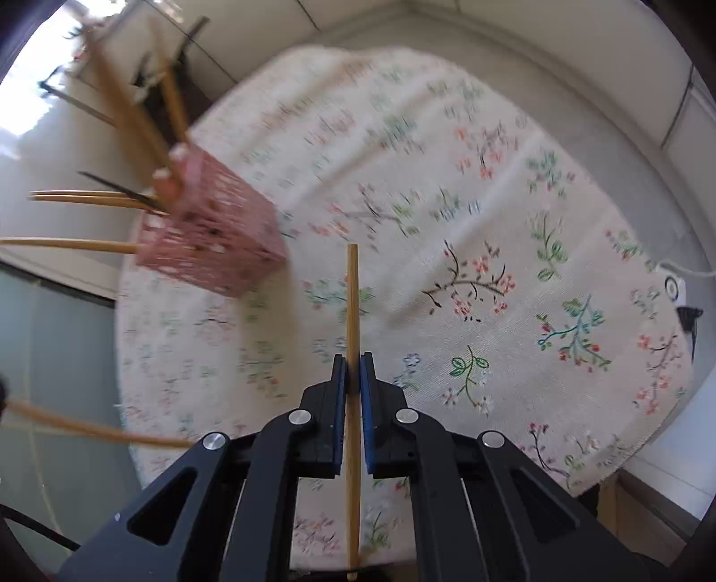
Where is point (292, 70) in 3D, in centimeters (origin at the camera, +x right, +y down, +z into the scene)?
(-8.9, -33.1, 29.6)

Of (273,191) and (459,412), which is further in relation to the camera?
(273,191)

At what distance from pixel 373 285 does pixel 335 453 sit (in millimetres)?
124

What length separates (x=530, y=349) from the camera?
0.424 ft

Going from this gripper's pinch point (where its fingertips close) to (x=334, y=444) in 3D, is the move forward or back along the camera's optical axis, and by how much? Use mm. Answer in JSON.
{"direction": "back", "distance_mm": 64}

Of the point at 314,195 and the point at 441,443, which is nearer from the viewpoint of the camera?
the point at 441,443

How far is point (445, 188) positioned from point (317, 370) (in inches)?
5.95

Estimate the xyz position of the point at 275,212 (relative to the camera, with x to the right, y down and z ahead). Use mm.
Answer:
(-69, -74, 229)

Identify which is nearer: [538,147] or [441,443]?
[441,443]

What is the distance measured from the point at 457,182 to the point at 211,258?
178 mm

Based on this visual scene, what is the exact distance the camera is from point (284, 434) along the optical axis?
0.218ft

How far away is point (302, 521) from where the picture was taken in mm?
153

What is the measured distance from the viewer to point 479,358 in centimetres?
14.1

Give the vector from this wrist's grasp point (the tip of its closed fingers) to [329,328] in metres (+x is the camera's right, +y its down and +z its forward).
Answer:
(-0.017, -0.015, 0.053)

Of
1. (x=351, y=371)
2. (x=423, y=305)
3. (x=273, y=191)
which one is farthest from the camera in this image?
(x=273, y=191)

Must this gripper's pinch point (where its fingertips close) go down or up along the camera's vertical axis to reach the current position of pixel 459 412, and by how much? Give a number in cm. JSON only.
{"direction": "down", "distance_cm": 2.9}

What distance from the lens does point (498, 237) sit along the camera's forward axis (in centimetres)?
15.1

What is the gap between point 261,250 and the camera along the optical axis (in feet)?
0.625

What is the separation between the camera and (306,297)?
0.639ft

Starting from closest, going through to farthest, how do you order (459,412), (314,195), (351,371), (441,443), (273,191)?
(441,443) < (351,371) < (459,412) < (314,195) < (273,191)

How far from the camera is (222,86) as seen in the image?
2.607ft

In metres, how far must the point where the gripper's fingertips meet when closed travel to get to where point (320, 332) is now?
0.061

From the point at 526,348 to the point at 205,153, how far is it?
9.47 inches

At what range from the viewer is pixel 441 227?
16.7cm

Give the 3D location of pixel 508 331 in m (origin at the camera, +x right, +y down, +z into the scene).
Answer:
(0.087, 0.020, 0.138)

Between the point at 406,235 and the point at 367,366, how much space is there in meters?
0.101

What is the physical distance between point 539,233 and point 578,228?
3.1 centimetres
